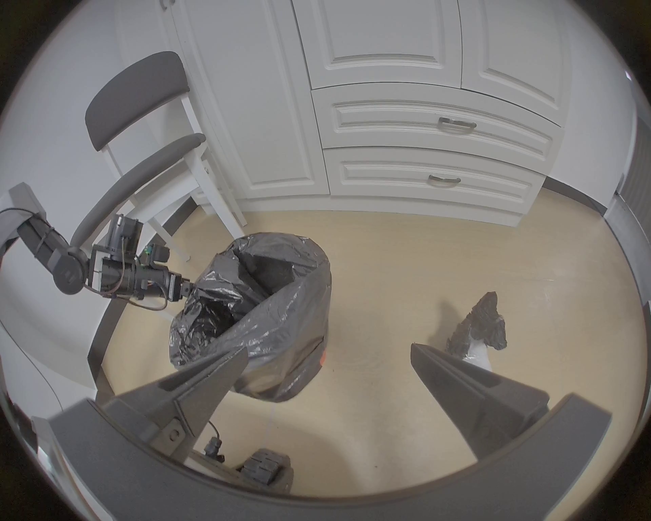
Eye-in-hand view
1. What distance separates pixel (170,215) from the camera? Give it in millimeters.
~855mm
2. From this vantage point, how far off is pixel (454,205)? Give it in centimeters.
~54.1cm
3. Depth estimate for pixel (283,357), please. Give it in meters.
~0.184m
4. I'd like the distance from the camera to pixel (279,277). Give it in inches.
~11.5in
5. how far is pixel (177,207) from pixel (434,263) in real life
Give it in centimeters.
~139.5cm
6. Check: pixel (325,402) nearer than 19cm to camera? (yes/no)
no
